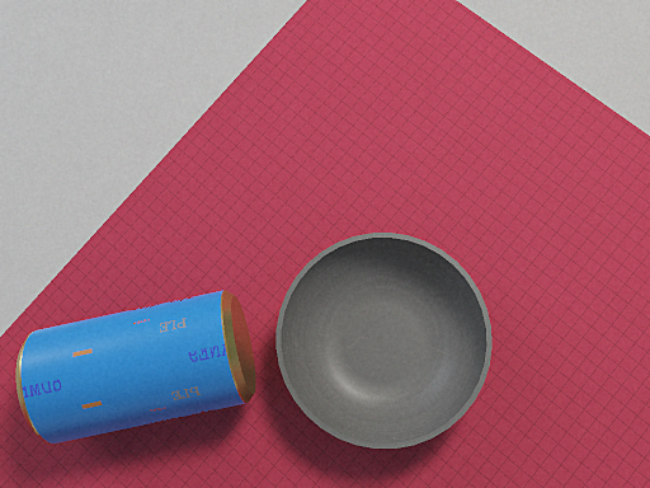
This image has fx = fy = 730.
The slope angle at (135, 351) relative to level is 8°.
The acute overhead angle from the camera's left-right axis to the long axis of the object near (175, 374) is 12°.
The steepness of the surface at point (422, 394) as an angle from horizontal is 31°.
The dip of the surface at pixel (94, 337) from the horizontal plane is 33°.
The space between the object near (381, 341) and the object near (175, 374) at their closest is 1.8 cm.
